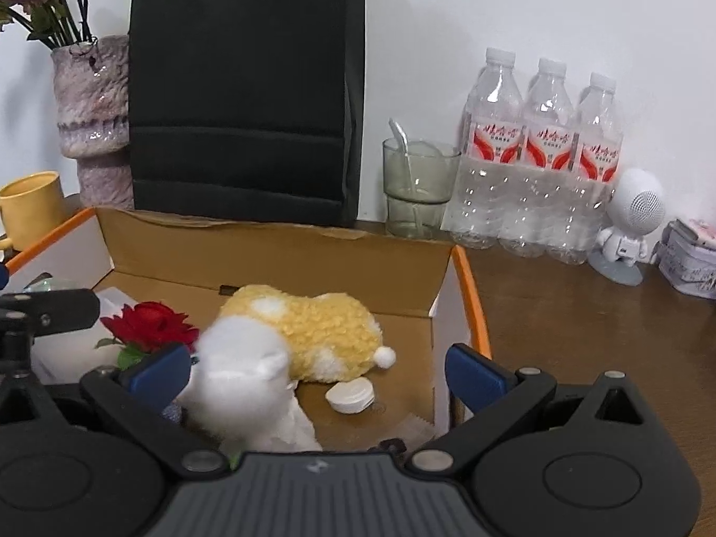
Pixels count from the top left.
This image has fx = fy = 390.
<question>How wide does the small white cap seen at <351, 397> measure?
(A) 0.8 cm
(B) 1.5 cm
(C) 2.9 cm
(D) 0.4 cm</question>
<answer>(C) 2.9 cm</answer>
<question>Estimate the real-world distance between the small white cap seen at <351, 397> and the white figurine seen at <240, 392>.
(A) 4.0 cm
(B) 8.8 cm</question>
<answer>(B) 8.8 cm</answer>
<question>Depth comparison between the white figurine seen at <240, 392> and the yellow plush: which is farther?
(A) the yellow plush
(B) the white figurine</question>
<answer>(A) the yellow plush</answer>
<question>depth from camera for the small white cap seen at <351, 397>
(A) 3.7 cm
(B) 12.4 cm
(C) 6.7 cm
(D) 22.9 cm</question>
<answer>(D) 22.9 cm</answer>
